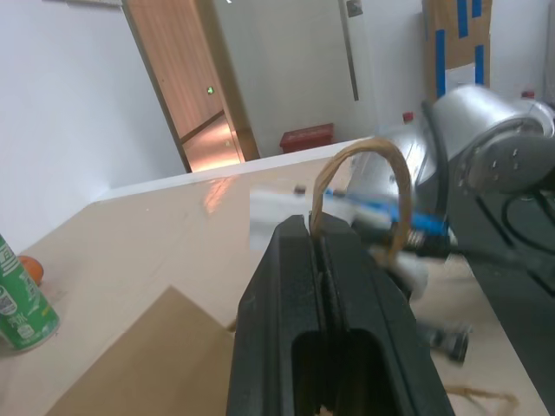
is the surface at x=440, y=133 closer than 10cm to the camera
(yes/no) No
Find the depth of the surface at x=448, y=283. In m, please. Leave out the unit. 0.305
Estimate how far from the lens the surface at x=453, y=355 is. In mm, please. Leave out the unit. 244
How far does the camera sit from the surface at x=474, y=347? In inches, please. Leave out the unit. 9.7
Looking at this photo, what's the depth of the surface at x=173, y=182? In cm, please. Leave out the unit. 83.7
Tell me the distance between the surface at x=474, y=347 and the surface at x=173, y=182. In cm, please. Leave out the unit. 73.0
